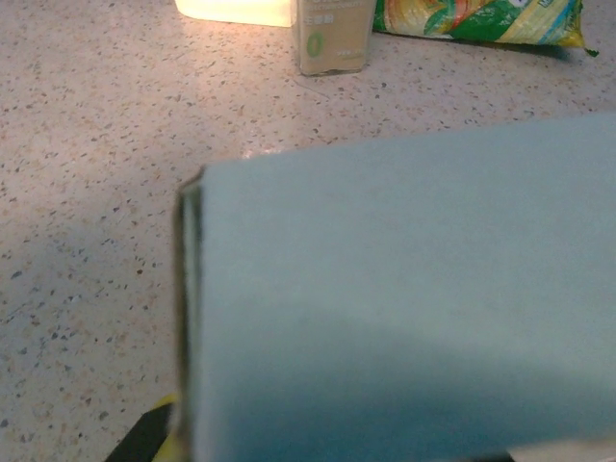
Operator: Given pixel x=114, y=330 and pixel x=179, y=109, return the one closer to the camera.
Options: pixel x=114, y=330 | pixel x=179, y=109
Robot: pixel x=114, y=330
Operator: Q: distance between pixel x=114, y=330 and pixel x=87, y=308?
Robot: 1.7 cm.
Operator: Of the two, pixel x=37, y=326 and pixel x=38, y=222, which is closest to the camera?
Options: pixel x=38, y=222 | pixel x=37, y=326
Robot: pixel x=37, y=326
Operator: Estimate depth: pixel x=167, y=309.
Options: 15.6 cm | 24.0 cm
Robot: 15.6 cm
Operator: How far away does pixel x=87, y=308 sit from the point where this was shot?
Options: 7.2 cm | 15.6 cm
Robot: 15.6 cm
